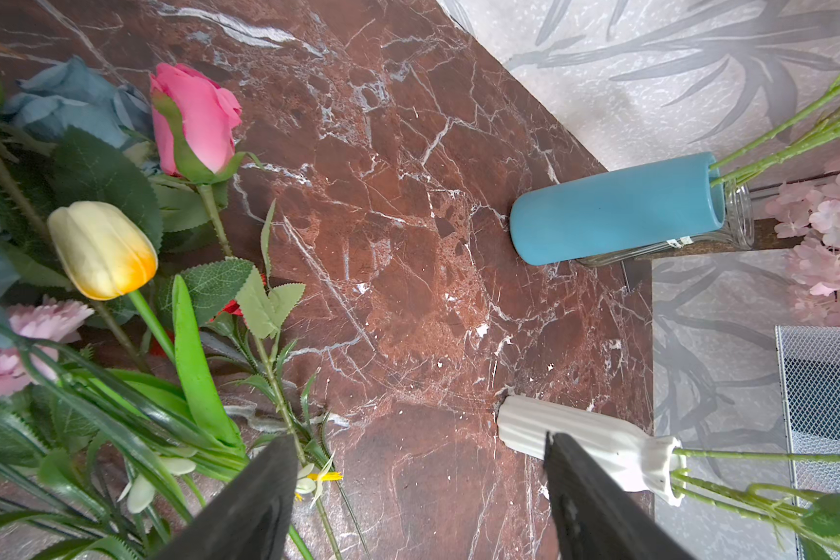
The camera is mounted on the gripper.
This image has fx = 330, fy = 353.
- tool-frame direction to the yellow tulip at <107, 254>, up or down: Up
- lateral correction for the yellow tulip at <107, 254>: Left
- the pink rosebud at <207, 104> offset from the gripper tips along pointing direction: 13.7 centimeters
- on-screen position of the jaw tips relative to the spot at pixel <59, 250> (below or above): Below
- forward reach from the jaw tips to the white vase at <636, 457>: 13.1 centimeters
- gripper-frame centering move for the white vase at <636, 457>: Right 19.7 centimeters, then down 19.4 centimeters
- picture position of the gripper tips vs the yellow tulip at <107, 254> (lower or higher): Lower
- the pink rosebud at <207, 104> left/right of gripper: Left
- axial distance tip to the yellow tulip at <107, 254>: 7.5 centimeters
